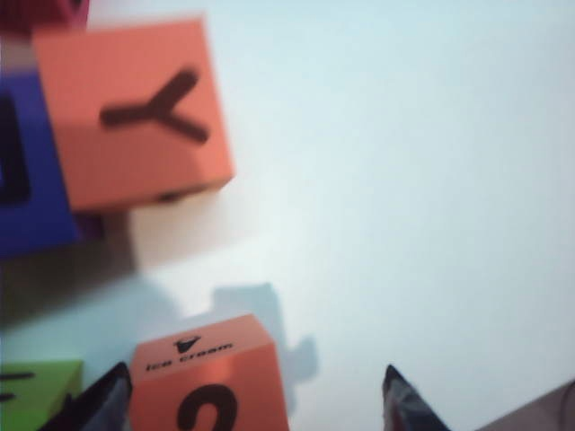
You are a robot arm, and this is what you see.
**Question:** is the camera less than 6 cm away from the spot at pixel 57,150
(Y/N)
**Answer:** N

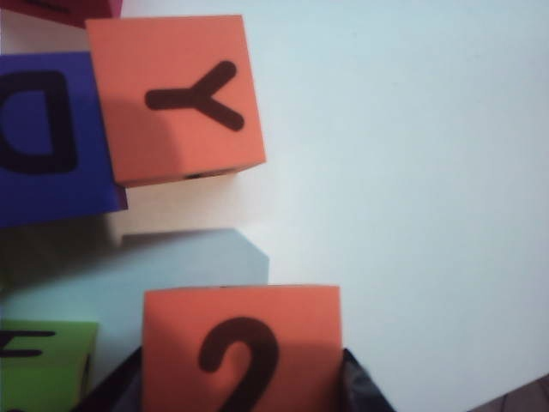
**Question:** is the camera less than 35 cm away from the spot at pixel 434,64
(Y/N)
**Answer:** Y

